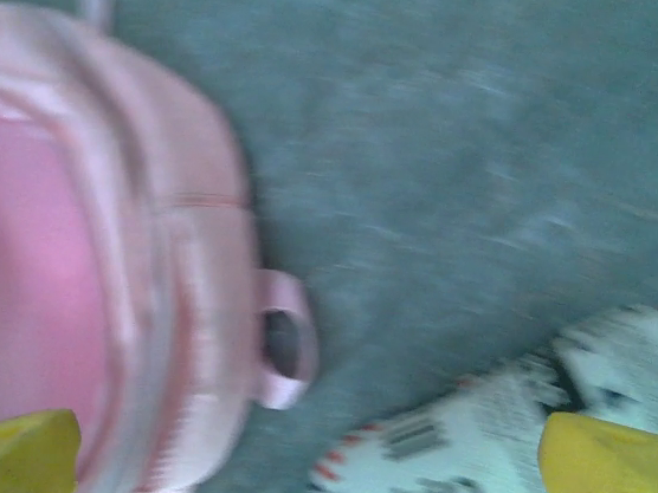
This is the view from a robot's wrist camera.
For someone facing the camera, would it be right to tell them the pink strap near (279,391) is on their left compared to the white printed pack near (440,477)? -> no
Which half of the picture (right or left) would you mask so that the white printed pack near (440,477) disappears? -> right
